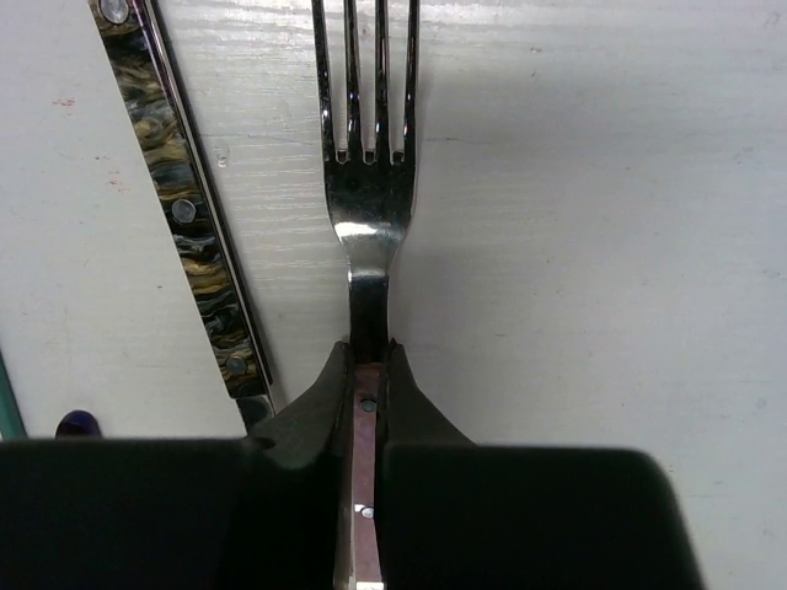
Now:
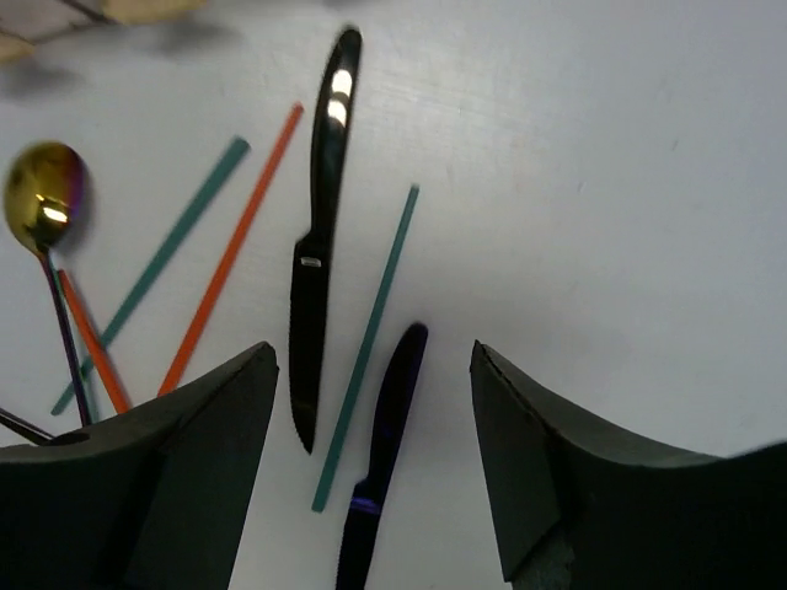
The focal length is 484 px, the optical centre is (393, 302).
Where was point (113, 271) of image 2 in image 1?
out of view
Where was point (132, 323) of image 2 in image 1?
out of view
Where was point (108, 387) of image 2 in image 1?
out of view
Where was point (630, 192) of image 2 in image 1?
[307, 144]
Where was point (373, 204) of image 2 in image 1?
out of view
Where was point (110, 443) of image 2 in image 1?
on the gripper
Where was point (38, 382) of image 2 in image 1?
out of view
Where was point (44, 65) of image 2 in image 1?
out of view
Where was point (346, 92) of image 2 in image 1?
out of view
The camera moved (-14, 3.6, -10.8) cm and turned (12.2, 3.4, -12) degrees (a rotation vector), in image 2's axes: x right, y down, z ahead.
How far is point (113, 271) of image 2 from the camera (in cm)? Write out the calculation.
Same point in image 1: out of view, so can't triangulate
Depth by eye: about 25.2 cm
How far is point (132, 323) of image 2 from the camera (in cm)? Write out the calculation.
Same point in image 1: out of view, so can't triangulate
Depth by eye: about 25.8 cm
